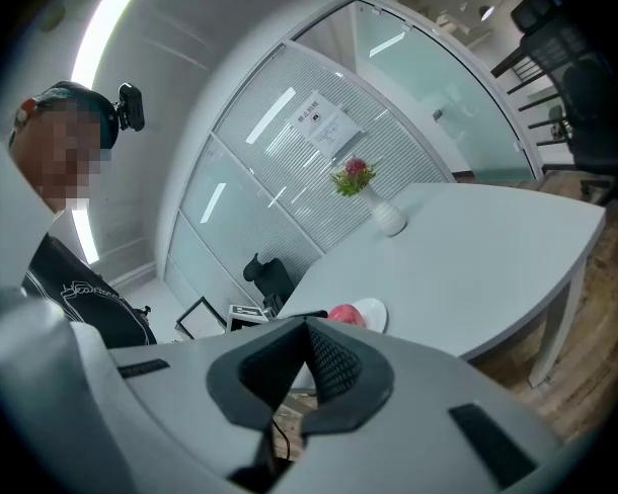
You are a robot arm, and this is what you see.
Out of the surface at 181,177 and the apple @ 344,314, which one is the farther away?
Options: the surface at 181,177 | the apple @ 344,314
Answer: the surface at 181,177
distance from camera to the surface at 389,141?
Options: 853 mm | 1665 mm
Answer: 853 mm
how much further back is the surface at 296,219 compared to the surface at 393,174
Options: 326 mm | 126 mm | 203 mm
Answer: 326 mm
